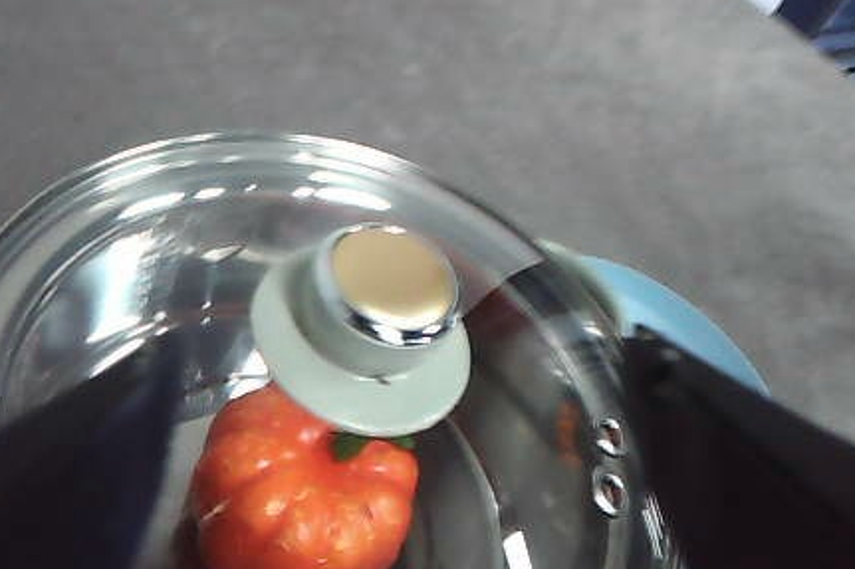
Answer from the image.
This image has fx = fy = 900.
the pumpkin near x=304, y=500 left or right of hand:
Left
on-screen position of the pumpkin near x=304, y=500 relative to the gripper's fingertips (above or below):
Below
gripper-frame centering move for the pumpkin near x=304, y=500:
Left 3.4 centimetres and down 13.7 centimetres
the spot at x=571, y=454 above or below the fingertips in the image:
Below
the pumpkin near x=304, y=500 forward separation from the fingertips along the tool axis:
13.1 centimetres
